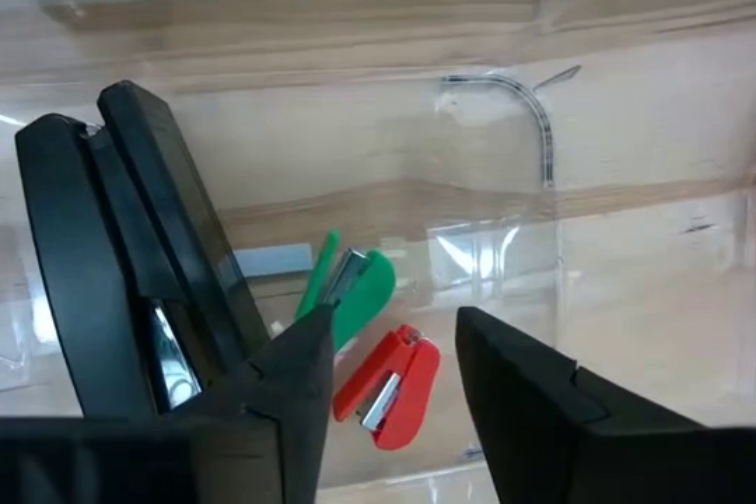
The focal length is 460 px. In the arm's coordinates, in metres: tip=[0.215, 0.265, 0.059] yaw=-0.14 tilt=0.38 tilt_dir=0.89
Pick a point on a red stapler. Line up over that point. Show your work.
Red stapler: pixel (385, 392)
Where the gripper would land: (366, 313)
Gap right in the image ~ 0.007 m
Gap up in the image ~ -0.027 m
Image right, in the arm's axes = (cos(yaw), sin(yaw)) = (cos(-0.14), sin(-0.14)) = (0.990, -0.140)
Image up, in the arm's axes = (-sin(yaw), cos(yaw)) = (0.140, 0.990)
Move = gap right * image right + gap up * image up = 0.007 * (0.990, -0.140) + (-0.027) * (0.140, 0.990) = (0.003, -0.028) m
New position = tip + move = (0.215, 0.265) + (0.003, -0.028) = (0.218, 0.237) m
Length of the move = sqrt(0.003**2 + (-0.028)**2) = 0.028 m
Already lined up (within 0.02 m)? 0.028 >= 0.02, so no
